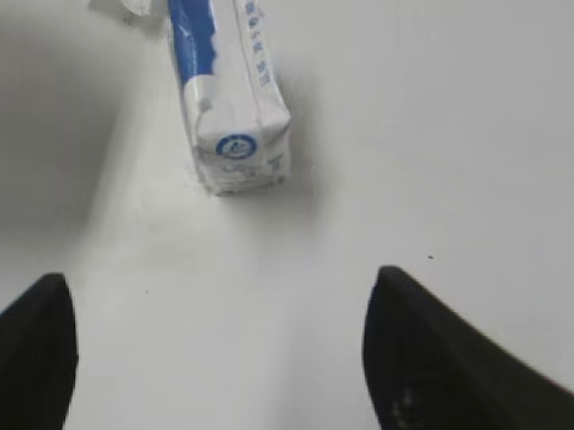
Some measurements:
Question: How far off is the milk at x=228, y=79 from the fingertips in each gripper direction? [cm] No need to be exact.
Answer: right: 0 centimeters, up: 2 centimeters and forward: 10 centimeters

